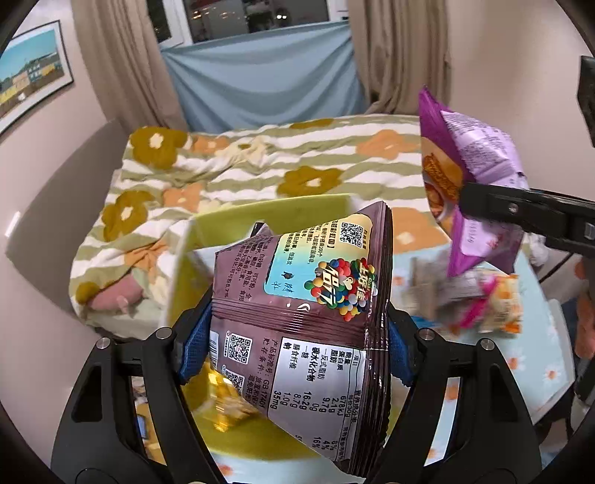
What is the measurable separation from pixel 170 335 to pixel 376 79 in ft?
4.566

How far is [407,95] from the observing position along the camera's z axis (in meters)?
1.108

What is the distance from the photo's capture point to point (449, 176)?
131 mm

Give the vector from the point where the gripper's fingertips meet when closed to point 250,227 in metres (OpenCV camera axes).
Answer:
(-0.070, -0.036, 0.218)

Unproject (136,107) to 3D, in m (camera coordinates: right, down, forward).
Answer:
(-0.969, -0.736, 0.994)

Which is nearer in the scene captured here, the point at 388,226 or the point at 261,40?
the point at 388,226

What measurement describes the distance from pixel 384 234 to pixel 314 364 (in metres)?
0.062

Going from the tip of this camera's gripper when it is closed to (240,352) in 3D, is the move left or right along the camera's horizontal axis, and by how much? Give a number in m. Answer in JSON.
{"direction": "left", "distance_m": 0.021}

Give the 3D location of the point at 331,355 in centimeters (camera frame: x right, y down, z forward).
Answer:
(1.2, 4.3, 6.9)

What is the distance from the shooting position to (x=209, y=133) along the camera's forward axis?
4.626ft

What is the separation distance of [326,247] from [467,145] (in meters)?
0.116

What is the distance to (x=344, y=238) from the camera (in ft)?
0.301

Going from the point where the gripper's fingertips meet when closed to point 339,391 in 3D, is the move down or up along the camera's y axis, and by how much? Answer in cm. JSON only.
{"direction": "down", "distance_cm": 2.1}

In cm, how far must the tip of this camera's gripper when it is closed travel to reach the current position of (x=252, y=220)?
22.8

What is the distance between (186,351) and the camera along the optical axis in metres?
0.065

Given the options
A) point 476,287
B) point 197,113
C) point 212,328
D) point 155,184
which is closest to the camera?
point 212,328

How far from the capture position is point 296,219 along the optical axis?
13.78 inches

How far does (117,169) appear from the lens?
99.5 centimetres

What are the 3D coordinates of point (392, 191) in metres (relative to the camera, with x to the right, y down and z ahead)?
(0.342, -0.131, 0.752)

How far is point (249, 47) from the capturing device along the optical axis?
1.027m

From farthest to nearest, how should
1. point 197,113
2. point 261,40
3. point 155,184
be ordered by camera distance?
1. point 197,113
2. point 261,40
3. point 155,184

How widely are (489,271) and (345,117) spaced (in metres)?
1.135

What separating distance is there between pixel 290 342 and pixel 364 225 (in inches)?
2.29

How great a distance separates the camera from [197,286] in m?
0.301

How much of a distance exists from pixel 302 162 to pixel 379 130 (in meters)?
0.421

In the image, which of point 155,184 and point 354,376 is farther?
point 155,184

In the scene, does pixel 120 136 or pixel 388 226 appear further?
pixel 120 136
